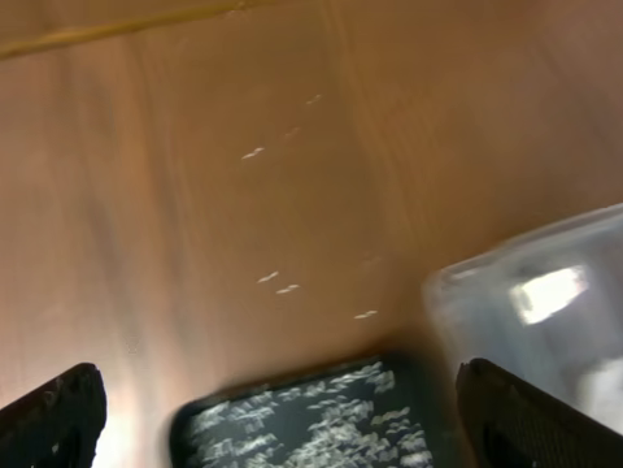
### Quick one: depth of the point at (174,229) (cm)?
Roughly 36 centimeters from the viewpoint.

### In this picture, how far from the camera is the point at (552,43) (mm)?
It's about 456 millimeters away.

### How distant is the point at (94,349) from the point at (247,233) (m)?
Looks like 0.15 meters.

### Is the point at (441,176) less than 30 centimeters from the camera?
no

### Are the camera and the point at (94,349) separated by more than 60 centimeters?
no

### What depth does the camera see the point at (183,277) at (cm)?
Around 34 centimeters.

